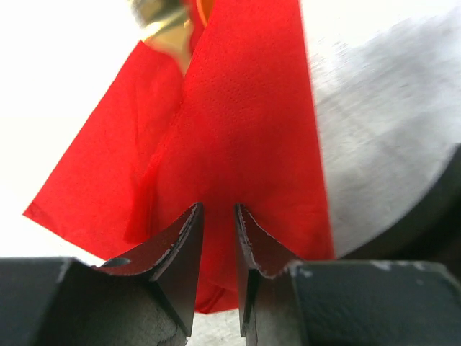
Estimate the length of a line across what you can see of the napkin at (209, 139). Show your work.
Real size ≈ 13.3 cm
Edges: (116, 77), (329, 220)
Apparent size = √((329 - 116)² + (220 - 77)²) = 257 px
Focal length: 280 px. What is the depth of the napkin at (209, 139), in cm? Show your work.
Depth = focal length × real size / apparent size = 280 × 13.3 / 257 = 14.5 cm
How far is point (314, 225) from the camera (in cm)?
15.3
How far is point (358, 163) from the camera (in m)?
0.157
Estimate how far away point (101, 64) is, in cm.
13.6
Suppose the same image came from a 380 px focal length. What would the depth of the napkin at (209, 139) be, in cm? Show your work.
Depth = focal length × real size / apparent size = 380 × 13.3 / 257 = 19.7 cm
